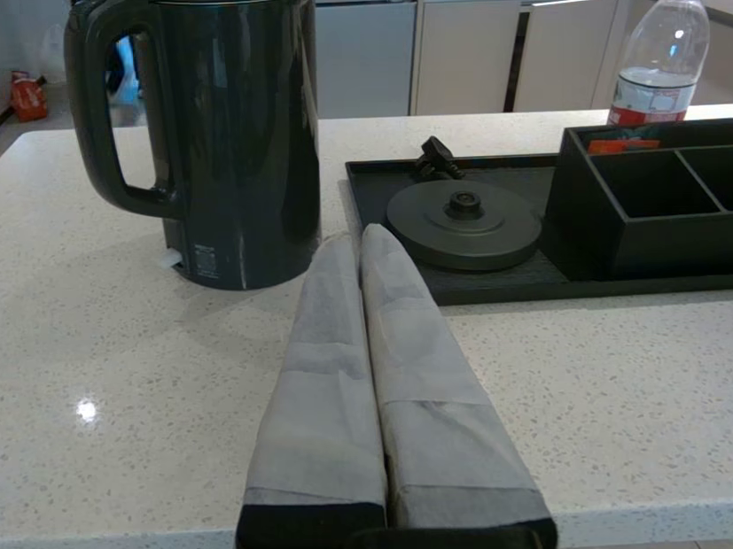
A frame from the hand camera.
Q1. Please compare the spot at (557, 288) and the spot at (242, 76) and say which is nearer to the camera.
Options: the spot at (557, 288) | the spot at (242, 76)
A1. the spot at (242, 76)

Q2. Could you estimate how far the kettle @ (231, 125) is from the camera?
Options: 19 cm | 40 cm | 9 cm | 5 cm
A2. 40 cm

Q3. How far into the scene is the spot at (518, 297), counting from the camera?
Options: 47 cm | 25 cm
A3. 47 cm

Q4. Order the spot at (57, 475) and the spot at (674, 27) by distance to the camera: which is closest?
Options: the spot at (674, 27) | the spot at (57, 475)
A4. the spot at (57, 475)

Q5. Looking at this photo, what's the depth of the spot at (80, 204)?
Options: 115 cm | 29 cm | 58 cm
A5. 58 cm

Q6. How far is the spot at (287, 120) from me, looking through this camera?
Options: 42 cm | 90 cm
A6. 42 cm

